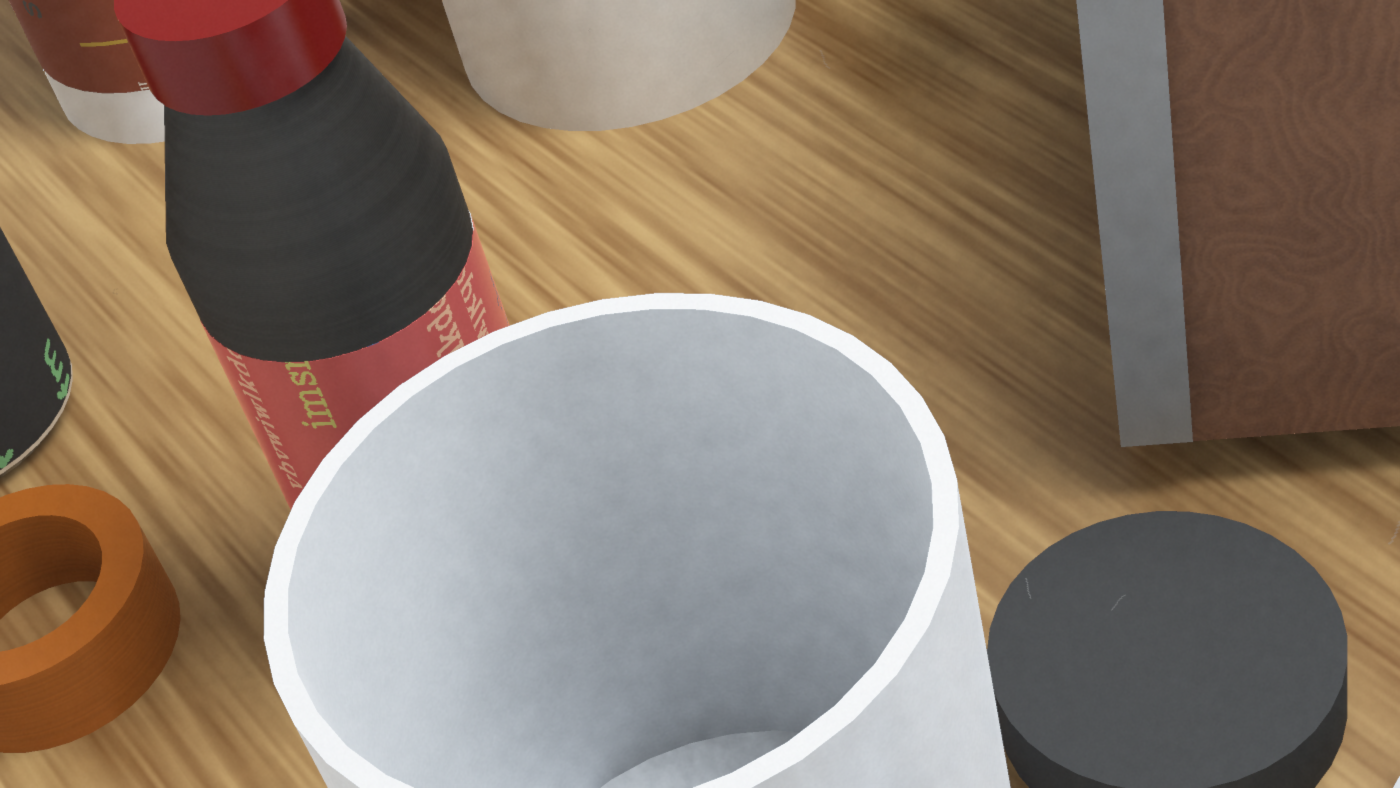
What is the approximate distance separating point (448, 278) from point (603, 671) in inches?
2.59

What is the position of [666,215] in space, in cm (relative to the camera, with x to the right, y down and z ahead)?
(-0.7, -3.7, 48.1)

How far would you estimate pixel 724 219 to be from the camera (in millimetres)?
477

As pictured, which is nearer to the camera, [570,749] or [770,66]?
[570,749]

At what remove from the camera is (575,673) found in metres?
0.358

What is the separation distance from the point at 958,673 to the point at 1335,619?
0.105 meters

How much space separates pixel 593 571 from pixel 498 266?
0.481ft

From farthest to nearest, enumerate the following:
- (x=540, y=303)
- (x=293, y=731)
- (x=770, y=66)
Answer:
(x=770, y=66) → (x=540, y=303) → (x=293, y=731)

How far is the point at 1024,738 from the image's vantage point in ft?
1.160

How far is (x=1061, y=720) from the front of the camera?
35.4 centimetres

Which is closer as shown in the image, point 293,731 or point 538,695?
point 538,695

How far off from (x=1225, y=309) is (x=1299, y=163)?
1.24 inches

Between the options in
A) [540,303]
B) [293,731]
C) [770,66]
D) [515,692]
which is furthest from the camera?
[770,66]

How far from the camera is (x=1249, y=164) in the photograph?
34.9 centimetres

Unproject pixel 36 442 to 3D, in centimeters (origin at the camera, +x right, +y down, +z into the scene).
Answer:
(-13.3, 1.0, 46.2)

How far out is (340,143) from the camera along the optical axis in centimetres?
33.2

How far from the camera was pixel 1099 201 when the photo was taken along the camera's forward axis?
354 millimetres

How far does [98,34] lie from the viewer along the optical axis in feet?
1.687

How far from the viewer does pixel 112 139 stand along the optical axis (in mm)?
539

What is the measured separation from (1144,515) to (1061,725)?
0.044 metres

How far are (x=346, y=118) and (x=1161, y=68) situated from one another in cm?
11.8

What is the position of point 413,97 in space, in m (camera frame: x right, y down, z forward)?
(-0.066, -0.068, 0.528)

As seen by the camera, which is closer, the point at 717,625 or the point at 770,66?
the point at 717,625
